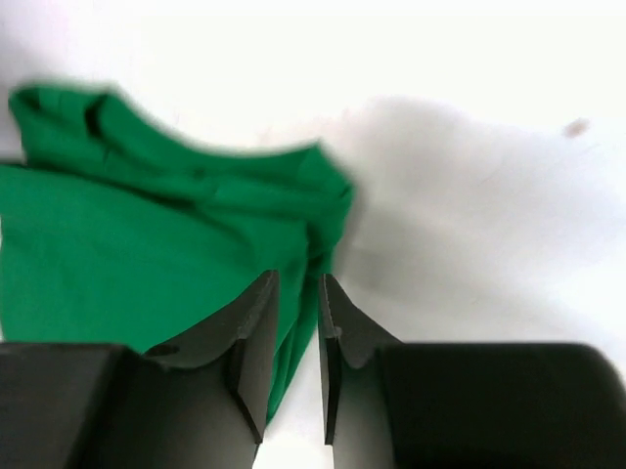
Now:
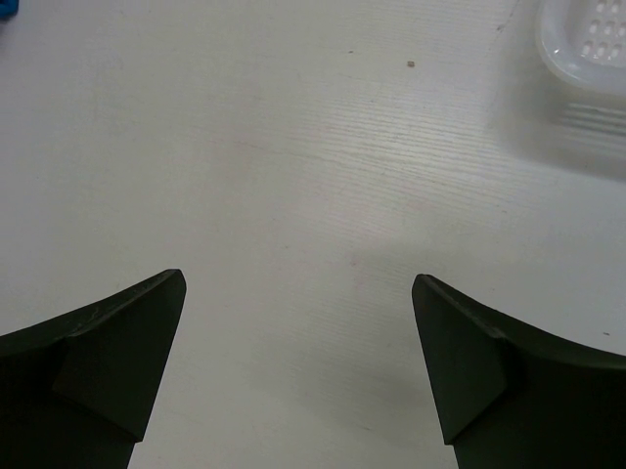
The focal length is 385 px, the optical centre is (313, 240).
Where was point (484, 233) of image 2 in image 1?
hidden
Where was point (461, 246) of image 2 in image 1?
hidden
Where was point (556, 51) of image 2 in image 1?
out of view
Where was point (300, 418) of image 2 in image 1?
out of view
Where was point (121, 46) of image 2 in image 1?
out of view
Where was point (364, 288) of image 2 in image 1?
hidden
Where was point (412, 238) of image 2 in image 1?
hidden
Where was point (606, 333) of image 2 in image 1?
out of view
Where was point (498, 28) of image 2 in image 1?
out of view
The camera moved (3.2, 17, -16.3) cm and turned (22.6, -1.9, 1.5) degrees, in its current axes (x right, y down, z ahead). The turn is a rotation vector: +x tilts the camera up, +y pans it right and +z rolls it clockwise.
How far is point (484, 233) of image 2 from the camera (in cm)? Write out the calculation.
Same point in image 1: hidden, so can't triangulate
Depth ≈ 31.5 cm
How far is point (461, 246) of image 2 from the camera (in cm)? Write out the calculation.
Same point in image 1: hidden, so can't triangulate
Depth ≈ 32.1 cm
